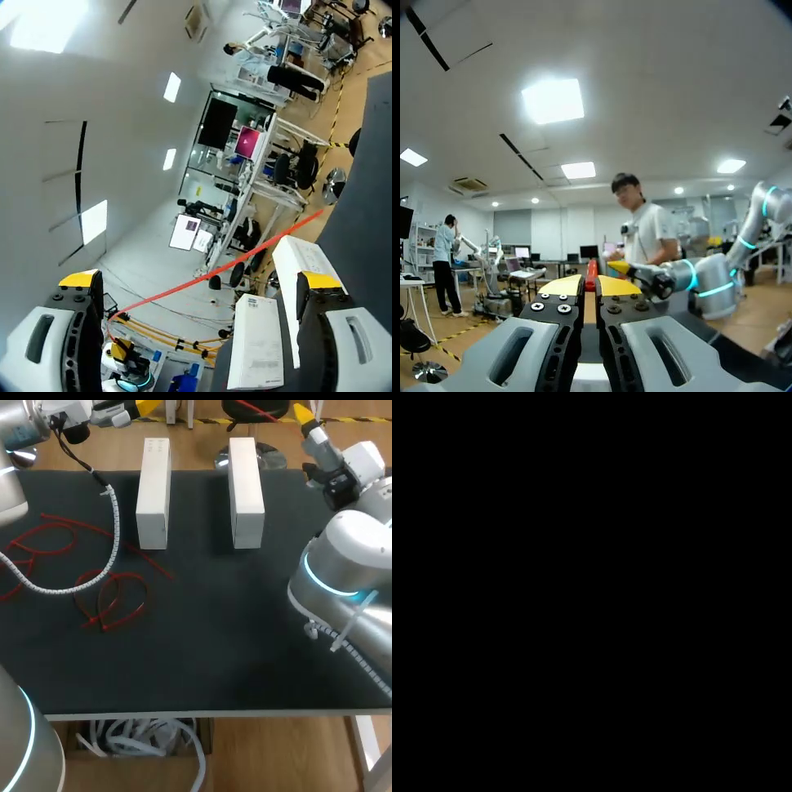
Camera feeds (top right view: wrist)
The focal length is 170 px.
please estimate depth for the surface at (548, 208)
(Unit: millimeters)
I'd say 5342 millimeters.
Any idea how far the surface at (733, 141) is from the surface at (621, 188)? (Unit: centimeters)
Estimated: 289.1 centimeters.
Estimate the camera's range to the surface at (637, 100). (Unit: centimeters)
Its depth is about 173.9 centimeters.
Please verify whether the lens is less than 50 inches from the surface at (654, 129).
No
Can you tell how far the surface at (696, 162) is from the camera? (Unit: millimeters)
Maybe 3270 millimeters.
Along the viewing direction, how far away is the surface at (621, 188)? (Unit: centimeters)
113.2 centimeters from the camera.
